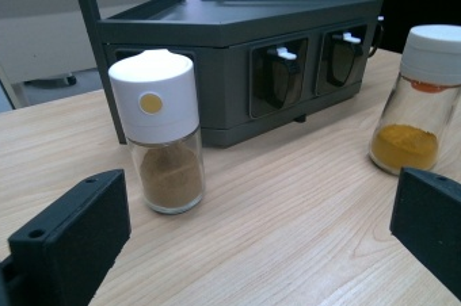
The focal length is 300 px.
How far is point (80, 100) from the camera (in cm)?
54.9
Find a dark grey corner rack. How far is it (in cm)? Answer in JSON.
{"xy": [233, 41], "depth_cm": 32.0}
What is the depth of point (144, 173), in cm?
26.8
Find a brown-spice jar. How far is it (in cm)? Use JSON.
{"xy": [163, 133], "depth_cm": 23.7}
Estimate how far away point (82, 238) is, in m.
0.071
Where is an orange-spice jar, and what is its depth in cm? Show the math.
Location: (427, 98)
Edges: (395, 84), (454, 110)
Span in the image = sqrt((454 - 395)**2 + (110 - 84)**2) = 64 px
Real span ~ 6.2 cm
Depth = focal length * real span / span in the image = 300 * 6.2 / 64 = 29.1 cm
